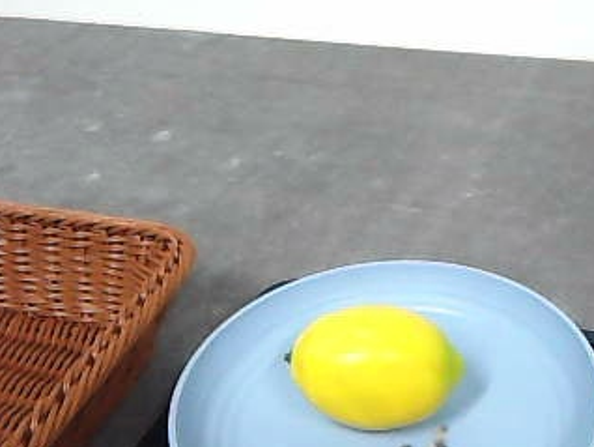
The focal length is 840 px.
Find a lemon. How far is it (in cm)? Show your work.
Location: (376, 365)
Edges: (325, 315), (427, 417)
Size in the image = sqrt((427 - 325)^2 + (417 - 315)^2) = 144 px
Actual size: about 6.4 cm
Distance = focal length * actual size / size in the image = 840 * 6.4 / 144 = 37.3 cm
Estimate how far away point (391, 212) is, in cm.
55.7
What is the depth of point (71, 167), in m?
0.626
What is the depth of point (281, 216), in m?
0.560
